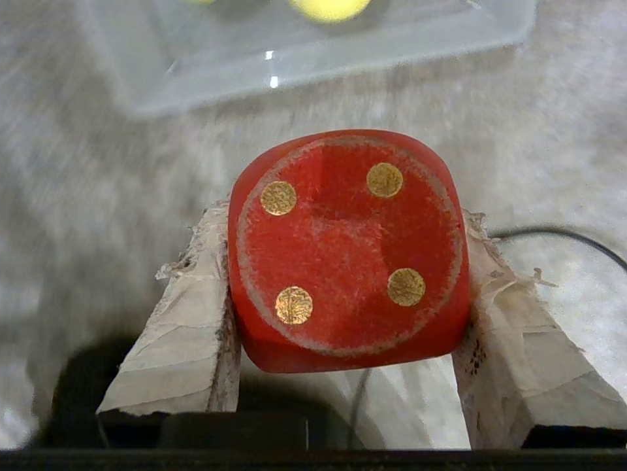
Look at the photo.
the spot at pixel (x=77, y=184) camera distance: 40.8 centimetres.
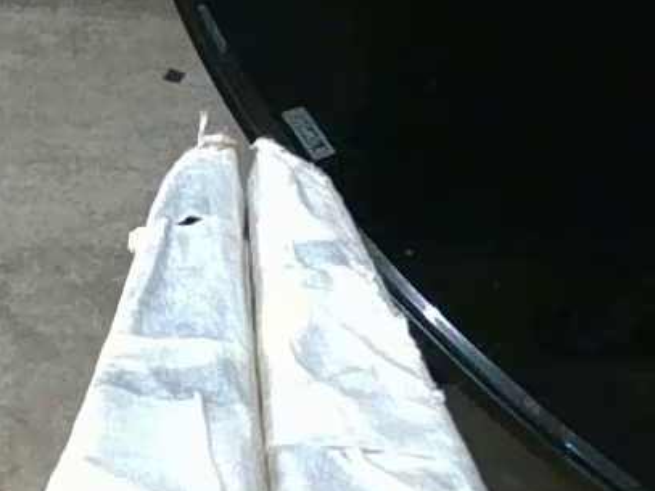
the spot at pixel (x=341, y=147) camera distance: 40.4 centimetres.
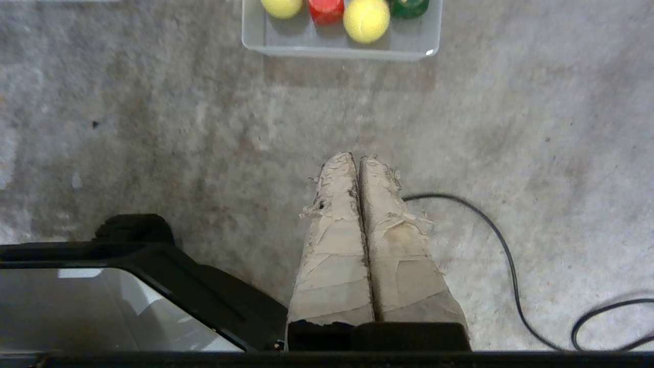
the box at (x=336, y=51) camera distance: 45.6 centimetres.
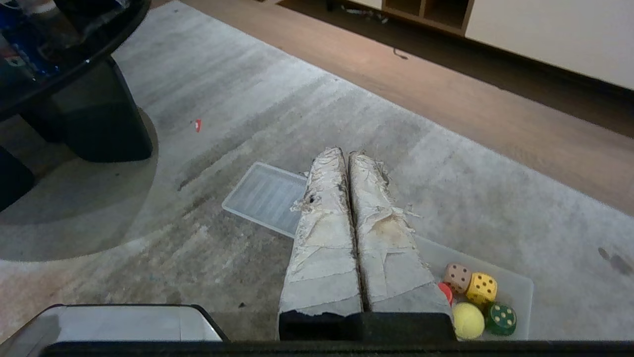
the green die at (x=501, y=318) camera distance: 61.5 centimetres.
